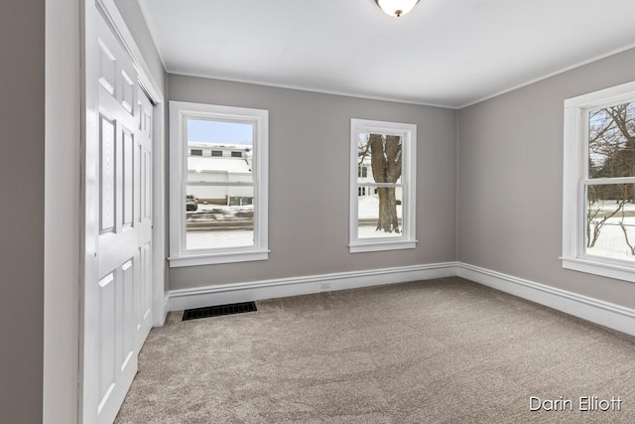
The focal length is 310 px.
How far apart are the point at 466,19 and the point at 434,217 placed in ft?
9.05

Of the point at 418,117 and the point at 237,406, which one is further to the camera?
the point at 418,117

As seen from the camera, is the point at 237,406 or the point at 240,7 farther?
the point at 240,7

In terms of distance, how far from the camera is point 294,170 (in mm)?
3746

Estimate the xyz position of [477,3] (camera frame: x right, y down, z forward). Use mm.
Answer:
(1102, -1433, 2127)

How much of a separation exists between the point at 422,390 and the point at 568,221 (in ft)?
8.33

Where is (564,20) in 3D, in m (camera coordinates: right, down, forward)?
(1.85, -1.44, 2.32)

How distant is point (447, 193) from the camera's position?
461cm

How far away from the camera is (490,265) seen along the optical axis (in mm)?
4129

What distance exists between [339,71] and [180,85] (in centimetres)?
170

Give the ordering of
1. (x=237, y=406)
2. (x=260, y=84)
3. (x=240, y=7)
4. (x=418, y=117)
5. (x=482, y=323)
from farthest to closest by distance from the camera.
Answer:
(x=418, y=117) → (x=260, y=84) → (x=482, y=323) → (x=240, y=7) → (x=237, y=406)

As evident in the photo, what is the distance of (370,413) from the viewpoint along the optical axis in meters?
1.73

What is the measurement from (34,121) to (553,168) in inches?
165

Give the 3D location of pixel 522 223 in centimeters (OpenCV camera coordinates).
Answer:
(245, 14, 371)

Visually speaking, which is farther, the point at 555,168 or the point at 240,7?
the point at 555,168

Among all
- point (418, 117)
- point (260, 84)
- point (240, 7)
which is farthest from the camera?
point (418, 117)

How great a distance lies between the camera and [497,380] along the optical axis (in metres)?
2.04

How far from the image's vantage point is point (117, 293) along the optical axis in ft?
5.63

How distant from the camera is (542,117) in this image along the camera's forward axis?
3.44m

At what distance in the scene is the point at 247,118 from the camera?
3549mm

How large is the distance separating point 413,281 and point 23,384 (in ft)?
13.7

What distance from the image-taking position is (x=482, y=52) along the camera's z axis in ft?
9.34

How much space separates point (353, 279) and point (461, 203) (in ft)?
6.62
